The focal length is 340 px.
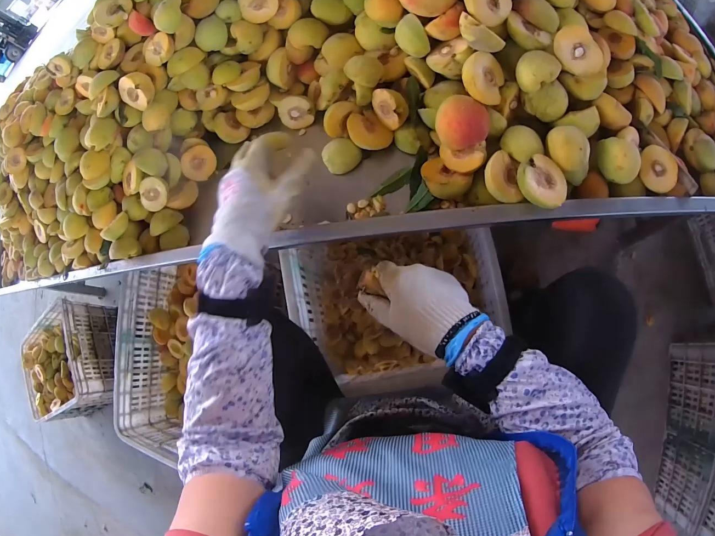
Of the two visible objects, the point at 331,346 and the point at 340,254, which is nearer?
the point at 331,346

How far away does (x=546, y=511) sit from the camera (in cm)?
15.6

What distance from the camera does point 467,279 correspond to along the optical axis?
670 mm

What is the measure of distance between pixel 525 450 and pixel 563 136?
31.6 cm

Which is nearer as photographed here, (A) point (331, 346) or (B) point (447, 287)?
(B) point (447, 287)

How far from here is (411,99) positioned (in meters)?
0.399

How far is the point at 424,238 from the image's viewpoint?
2.338 ft

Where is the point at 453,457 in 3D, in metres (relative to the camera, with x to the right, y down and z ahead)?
(0.084, 0.155, 0.241)

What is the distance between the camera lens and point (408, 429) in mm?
364

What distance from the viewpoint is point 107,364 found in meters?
0.851

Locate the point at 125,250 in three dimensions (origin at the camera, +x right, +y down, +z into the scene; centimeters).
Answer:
(-37.4, -3.1, 45.4)

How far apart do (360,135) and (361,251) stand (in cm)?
33.6

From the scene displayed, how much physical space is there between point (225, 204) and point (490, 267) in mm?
403

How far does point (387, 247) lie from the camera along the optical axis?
0.696 meters

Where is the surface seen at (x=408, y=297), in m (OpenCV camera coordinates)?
(0.052, 0.029, 0.340)

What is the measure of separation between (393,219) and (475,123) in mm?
148

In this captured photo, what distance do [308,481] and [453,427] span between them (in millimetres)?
204

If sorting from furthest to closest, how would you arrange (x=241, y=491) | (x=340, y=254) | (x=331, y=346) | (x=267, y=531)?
(x=340, y=254) > (x=331, y=346) > (x=241, y=491) > (x=267, y=531)

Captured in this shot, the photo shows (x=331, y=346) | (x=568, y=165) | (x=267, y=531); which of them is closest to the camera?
(x=267, y=531)

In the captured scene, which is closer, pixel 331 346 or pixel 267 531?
pixel 267 531

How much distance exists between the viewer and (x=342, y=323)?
0.693 meters

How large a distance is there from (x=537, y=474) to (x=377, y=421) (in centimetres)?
21.5

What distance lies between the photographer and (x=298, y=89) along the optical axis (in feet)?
1.584
